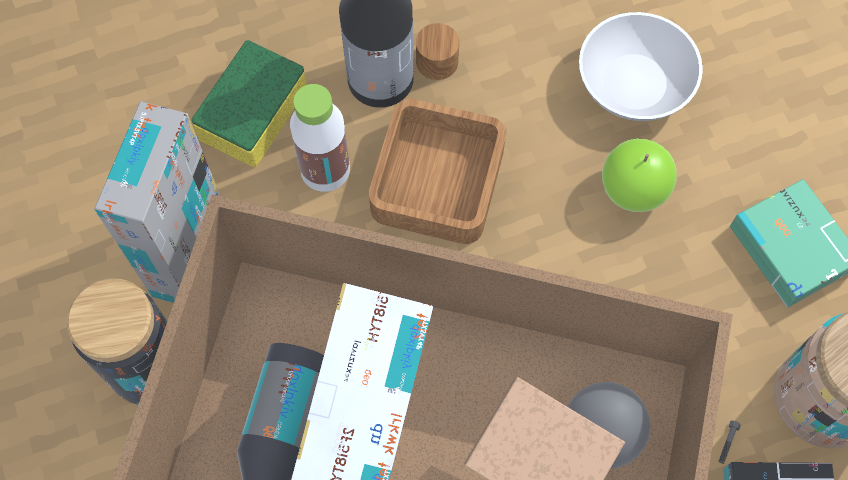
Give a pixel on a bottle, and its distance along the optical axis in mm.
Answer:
[319,139], 924 mm

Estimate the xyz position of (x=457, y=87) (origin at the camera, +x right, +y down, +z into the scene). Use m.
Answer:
(0.031, -0.139, 1.050)

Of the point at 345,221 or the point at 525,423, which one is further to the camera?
the point at 345,221

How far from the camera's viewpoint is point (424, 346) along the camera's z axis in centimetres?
95.4

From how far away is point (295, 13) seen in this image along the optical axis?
1080 millimetres

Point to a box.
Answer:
(793, 242)

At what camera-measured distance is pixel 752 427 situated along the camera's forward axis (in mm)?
931

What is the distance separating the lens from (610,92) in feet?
3.422

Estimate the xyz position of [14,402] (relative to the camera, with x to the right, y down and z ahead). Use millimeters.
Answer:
(-335, 133, 939)

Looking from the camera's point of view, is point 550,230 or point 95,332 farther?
point 550,230

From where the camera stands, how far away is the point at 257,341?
95.6cm

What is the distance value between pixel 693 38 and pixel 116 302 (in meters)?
0.579

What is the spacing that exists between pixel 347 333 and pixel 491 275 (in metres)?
0.121

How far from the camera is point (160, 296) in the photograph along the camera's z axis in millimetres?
964

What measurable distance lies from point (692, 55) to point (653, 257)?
19.0cm

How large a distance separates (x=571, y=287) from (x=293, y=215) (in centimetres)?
21.6

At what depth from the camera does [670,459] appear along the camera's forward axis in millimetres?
917

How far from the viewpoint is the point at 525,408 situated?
81.4 cm

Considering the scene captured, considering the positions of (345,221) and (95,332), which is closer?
(95,332)
